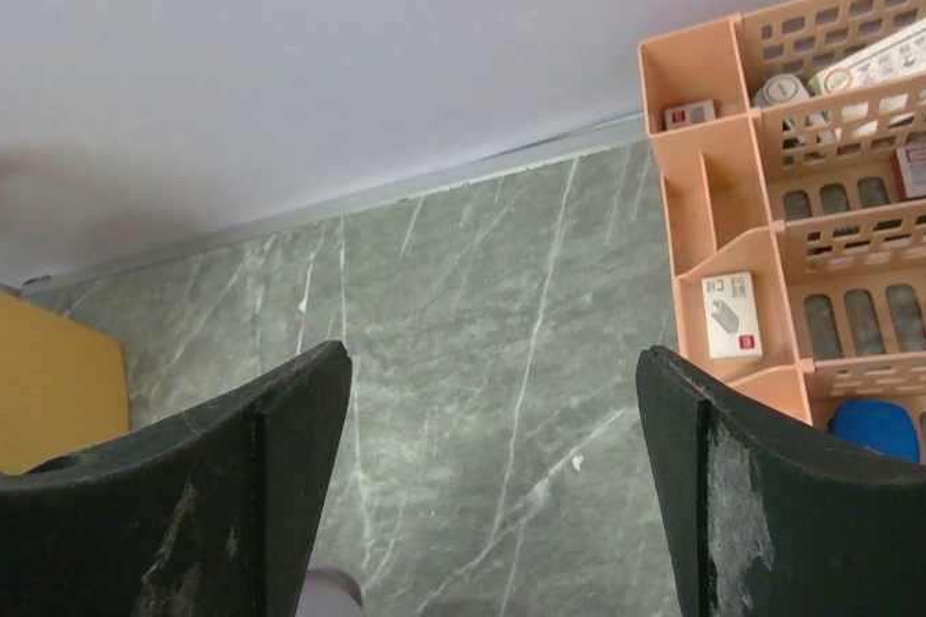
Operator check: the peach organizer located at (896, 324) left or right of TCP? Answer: right
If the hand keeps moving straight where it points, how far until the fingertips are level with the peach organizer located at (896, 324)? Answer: 136 mm
